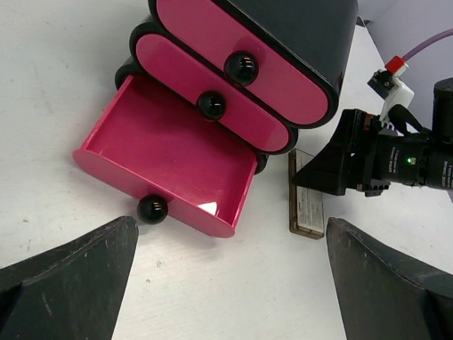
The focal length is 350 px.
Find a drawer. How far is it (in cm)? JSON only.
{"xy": [163, 60], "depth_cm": 33.4}
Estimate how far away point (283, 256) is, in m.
0.44
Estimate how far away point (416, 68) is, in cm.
82.9
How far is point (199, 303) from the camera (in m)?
0.36
